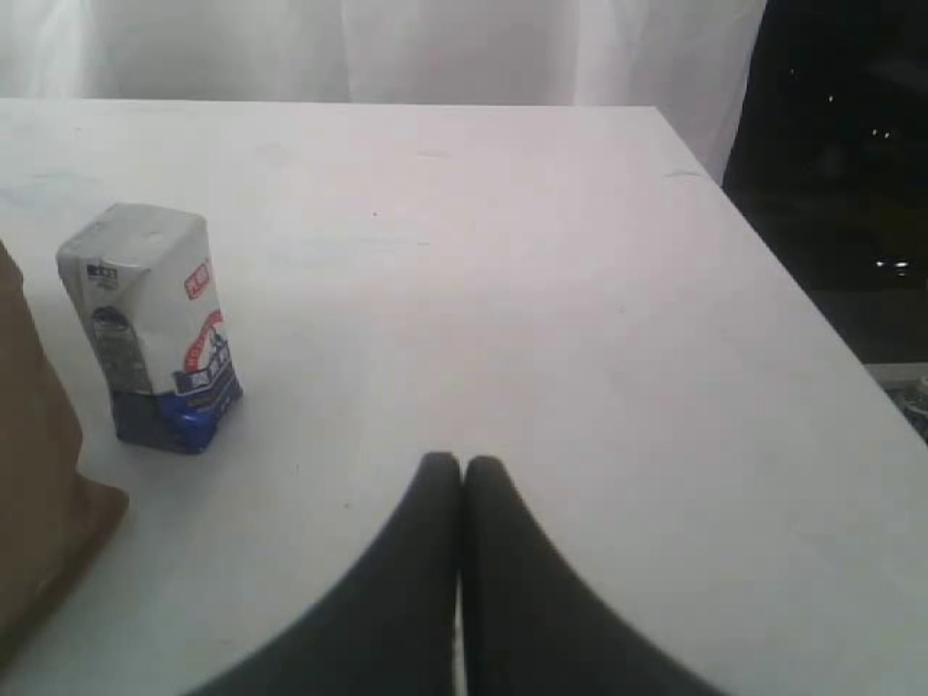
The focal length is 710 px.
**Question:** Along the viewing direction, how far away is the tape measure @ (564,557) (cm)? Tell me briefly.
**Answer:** There isn't a tape measure in this view.

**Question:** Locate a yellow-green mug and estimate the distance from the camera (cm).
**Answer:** I can't spot any yellow-green mug.

